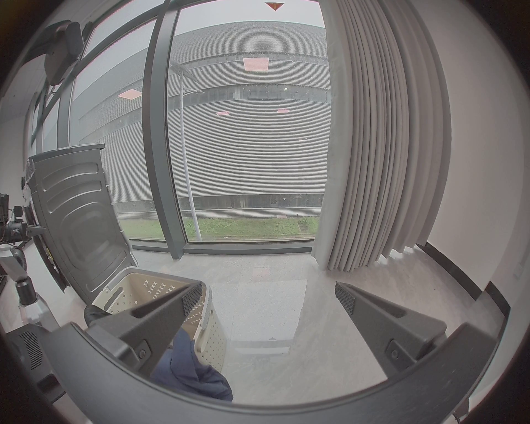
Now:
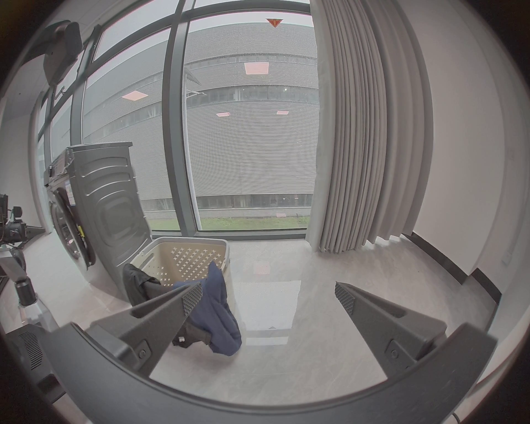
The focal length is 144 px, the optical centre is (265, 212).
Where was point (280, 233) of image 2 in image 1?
[282, 245]
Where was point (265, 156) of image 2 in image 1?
[264, 156]
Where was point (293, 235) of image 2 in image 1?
[297, 248]
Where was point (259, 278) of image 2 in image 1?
[256, 306]
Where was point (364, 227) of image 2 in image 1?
[380, 240]
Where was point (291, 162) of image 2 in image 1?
[295, 162]
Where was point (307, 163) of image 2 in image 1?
[314, 164]
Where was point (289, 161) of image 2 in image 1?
[293, 162]
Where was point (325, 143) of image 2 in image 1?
[339, 139]
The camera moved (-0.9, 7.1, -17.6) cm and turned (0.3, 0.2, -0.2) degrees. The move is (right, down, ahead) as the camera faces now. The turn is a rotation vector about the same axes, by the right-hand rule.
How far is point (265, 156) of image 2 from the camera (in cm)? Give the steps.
In image 1: (264, 156)
Lens distortion: small
With the camera's turn undone = (264, 156) rotated by (-0.3, -0.2, 0.2) degrees = (264, 157)
Shift in x = 264 - 265 = -1 px, too small to triangulate
Estimated depth: about 101.3 cm
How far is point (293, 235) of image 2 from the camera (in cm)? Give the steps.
In image 1: (297, 248)
Lens distortion: small
With the camera's turn undone = (297, 248) rotated by (-0.3, -0.2, 0.2) degrees = (296, 249)
Shift in y = 249 - 235 = 14 px
Pixels from centre = 249 - 212 = 37 px
Depth = (focal length * move down - pixels from centre * move ahead) / shift = (144 * 7.1 - 37 * (-17.6)) / 14 = (1022.4 - (-651.2)) / 14 = 1673.6 / 14 = 119.5 cm
